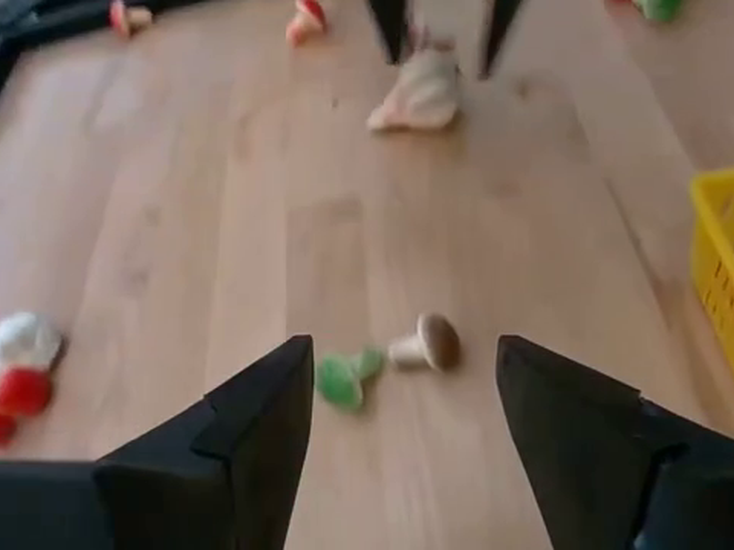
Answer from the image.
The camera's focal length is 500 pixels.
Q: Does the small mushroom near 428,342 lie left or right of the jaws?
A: right
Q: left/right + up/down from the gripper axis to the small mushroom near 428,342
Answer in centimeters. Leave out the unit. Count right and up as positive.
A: [2.0, -5.0]
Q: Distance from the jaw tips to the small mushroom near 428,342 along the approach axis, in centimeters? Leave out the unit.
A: 10.8
